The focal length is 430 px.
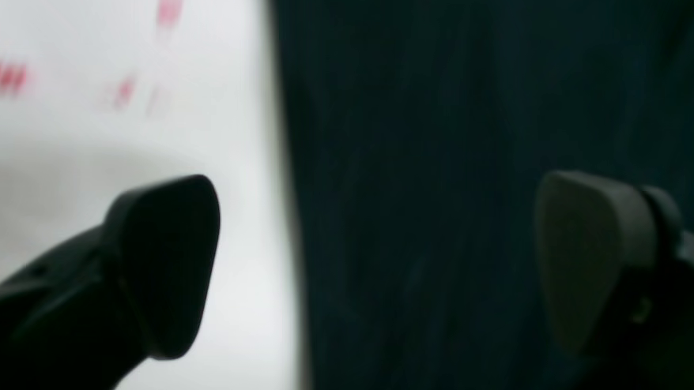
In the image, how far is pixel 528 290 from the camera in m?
0.179

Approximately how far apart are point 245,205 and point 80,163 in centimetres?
6.3

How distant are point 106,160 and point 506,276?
6.63 inches

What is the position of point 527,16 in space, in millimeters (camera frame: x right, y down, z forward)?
(88, -87, 208)

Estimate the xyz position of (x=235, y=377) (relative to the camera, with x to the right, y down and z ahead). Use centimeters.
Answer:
(-4.2, 7.0, 16.3)

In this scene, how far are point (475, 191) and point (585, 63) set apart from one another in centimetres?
9.0

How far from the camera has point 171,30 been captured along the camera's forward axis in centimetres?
18.9

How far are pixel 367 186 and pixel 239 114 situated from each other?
0.197 ft

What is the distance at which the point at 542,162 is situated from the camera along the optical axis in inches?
7.58

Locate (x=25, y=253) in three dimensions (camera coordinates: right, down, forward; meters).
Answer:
(-0.117, 0.022, 0.167)

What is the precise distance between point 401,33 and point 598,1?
0.107 metres

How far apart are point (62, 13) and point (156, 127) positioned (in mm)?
59

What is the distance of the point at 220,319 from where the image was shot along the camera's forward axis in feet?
0.547

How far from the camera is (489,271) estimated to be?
7.09 inches

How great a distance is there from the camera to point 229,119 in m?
0.183

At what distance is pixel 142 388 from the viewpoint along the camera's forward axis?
16.0 centimetres

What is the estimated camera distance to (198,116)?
0.182 meters

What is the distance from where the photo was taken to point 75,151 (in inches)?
6.90
